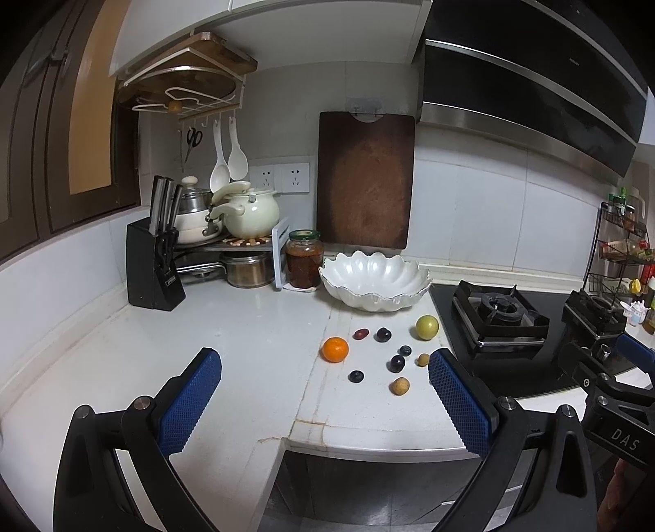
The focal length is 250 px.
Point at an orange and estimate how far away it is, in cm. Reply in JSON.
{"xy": [335, 348], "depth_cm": 41.0}
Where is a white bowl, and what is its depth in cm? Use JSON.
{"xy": [373, 283], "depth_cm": 69.9}
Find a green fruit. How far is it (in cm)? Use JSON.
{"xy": [426, 324], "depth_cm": 45.1}
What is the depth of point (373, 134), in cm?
59.5
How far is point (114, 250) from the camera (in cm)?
52.4
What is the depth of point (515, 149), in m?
0.528
